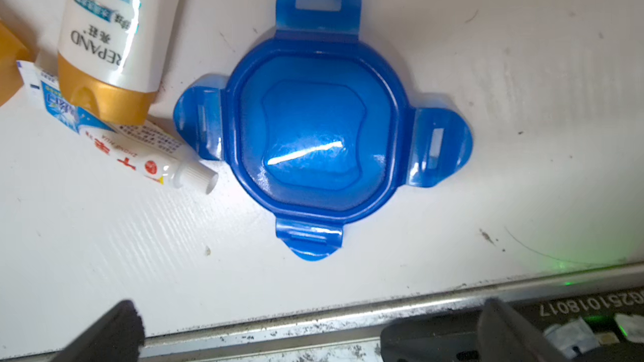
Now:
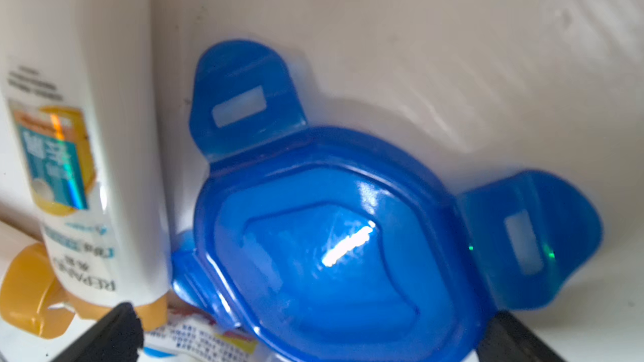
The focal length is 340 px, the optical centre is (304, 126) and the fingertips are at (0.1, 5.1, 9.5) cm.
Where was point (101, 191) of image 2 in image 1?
out of view
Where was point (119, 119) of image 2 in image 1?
out of view
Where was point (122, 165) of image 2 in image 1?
out of view
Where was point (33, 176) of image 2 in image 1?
out of view
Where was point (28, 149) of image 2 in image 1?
out of view
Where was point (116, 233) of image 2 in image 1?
[145, 19]
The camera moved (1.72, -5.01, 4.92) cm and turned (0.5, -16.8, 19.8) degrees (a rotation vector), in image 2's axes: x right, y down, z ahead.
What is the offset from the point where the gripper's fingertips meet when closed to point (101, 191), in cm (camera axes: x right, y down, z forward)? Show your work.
Match in image 1: out of view, so can't triangulate
Estimated depth ≈ 9.0 cm
Right of the camera = (x − centre x) × depth / focal length = (101 − 304) × 9.0 / 340 = -5.4 cm
Down from the camera = (y − centre y) × depth / focal length = (191 − 126) × 9.0 / 340 = 1.7 cm
Offset = (right, down, depth) − fingertips = (-5.4, 1.7, 9.0) − (0.1, 5.1, 9.5) = (-5.5, -3.4, -0.5) cm
Between the fingers? no
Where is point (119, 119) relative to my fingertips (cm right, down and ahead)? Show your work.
Match in image 1: out of view, so can't triangulate
Estimated depth ≈ 8.6 cm
Right of the camera = (x − centre x) × depth / focal length = (119 − 304) × 8.6 / 340 = -4.7 cm
Down from the camera = (y − centre y) × depth / focal length = (119 − 126) × 8.6 / 340 = -0.2 cm
Offset = (right, down, depth) − fingertips = (-4.7, -0.2, 8.6) − (0.1, 5.1, 9.5) = (-4.8, -5.3, -0.9) cm
Between the fingers? no
